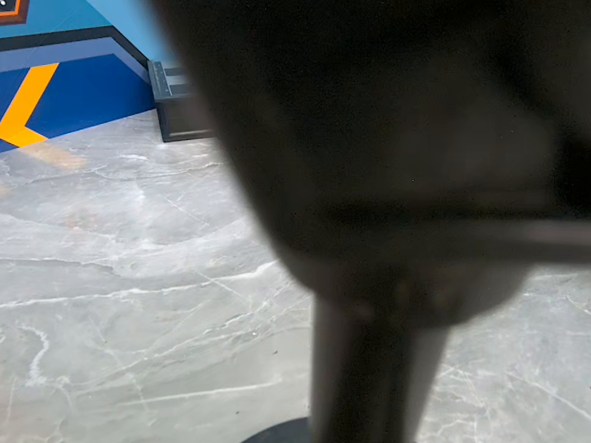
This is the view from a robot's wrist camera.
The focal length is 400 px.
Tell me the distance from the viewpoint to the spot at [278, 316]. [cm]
Estimated at 21.6 centimetres.
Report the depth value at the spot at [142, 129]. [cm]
It's roughly 44.9 centimetres from the lens.
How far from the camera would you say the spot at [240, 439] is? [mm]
About 159 millimetres from the camera.
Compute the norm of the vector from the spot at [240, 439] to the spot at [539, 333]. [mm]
Close to 160 millimetres.
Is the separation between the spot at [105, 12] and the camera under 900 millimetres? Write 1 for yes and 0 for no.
1
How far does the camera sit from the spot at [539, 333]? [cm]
The camera is 19.9 centimetres from the spot at [539, 333].
